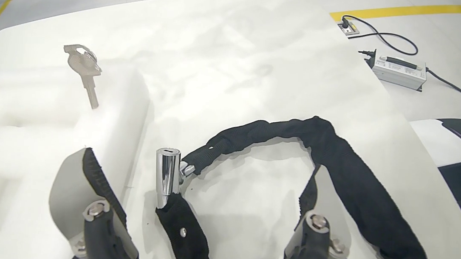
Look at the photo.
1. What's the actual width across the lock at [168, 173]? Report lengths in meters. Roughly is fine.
It's about 0.02 m across.
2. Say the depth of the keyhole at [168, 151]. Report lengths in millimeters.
157 mm from the camera.
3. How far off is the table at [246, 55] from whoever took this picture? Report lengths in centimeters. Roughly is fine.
Looks like 27 cm.
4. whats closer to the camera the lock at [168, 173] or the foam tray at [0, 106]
Looks like the lock.
